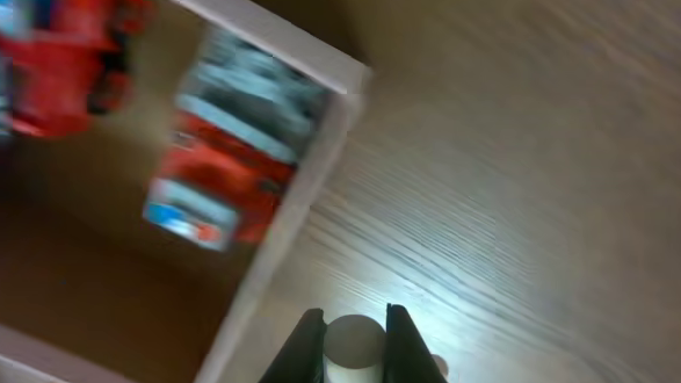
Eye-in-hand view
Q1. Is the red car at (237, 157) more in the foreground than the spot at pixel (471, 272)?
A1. yes

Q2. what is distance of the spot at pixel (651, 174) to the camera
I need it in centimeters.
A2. about 21.0 cm

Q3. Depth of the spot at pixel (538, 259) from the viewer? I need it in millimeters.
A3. about 239 mm

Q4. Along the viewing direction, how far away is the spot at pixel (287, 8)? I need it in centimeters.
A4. about 19.9 cm

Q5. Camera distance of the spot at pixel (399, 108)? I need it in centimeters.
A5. about 21.2 cm

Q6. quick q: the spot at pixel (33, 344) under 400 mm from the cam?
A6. yes

